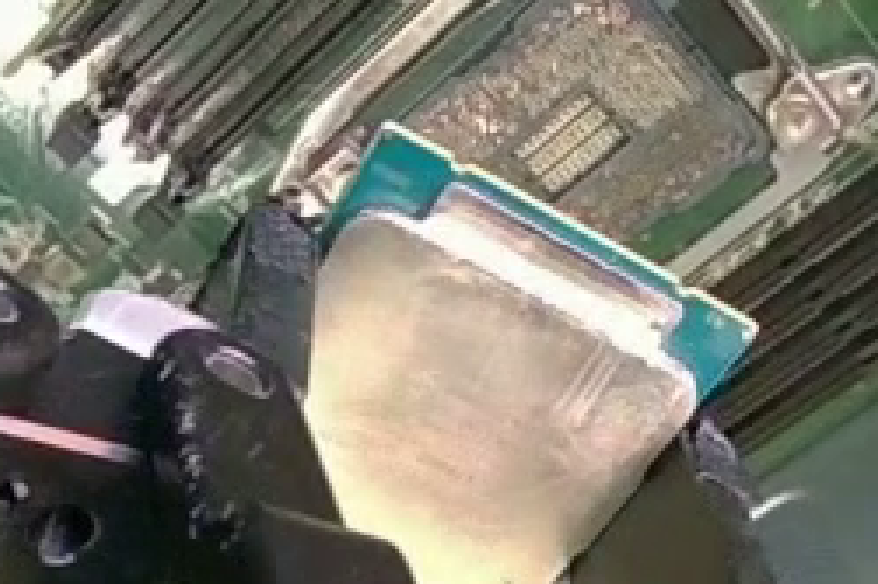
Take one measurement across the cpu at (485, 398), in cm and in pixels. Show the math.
Real size ~ 4.0 cm
Opposite edges: (316, 300), (633, 485)
Size in the image = sqrt((633 - 316)**2 + (485 - 300)**2) = 367 px
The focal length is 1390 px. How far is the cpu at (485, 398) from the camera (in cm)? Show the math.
Distance from the camera = focal length * real size / size in the image = 1390 * 4.0 / 367 = 15.1 cm
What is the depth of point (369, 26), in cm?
25.2
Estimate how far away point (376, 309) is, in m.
0.14
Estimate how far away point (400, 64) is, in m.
0.26
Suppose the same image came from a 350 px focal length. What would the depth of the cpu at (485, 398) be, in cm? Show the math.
Distance from the camera = focal length * real size / size in the image = 350 * 4.0 / 367 = 3.8 cm
